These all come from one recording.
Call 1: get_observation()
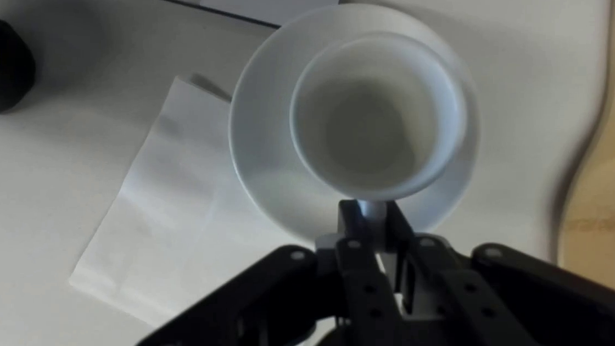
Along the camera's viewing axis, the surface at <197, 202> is 20.0 centimeters out.
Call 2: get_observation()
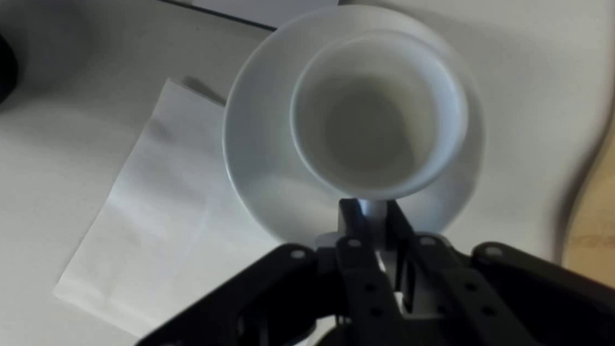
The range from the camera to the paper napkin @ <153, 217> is 19.1 centimeters.
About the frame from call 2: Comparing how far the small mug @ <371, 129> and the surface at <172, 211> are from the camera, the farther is the surface at <172, 211>.
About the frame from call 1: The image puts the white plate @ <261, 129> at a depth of 17.1 centimeters.
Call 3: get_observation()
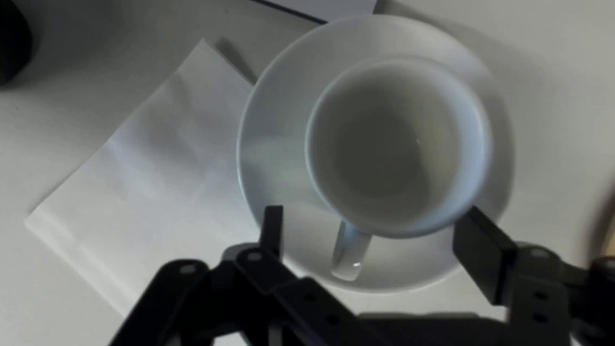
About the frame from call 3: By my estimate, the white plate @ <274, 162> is 16.9 centimeters from the camera.
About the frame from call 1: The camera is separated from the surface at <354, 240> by 12.8 centimeters.
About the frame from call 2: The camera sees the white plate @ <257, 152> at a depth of 17.1 centimeters.
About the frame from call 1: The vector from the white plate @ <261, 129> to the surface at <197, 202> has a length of 5.6 centimeters.
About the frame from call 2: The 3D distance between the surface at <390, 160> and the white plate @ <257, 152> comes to 5.5 centimeters.
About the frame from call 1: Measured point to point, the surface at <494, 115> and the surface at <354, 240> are 11.9 centimeters apart.
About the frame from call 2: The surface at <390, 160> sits 16.4 centimeters from the camera.
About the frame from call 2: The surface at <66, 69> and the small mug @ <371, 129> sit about 14.7 centimeters from each other.
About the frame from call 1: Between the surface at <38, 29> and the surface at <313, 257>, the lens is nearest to the surface at <313, 257>.
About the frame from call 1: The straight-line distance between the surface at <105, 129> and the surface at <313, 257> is 13.9 centimeters.
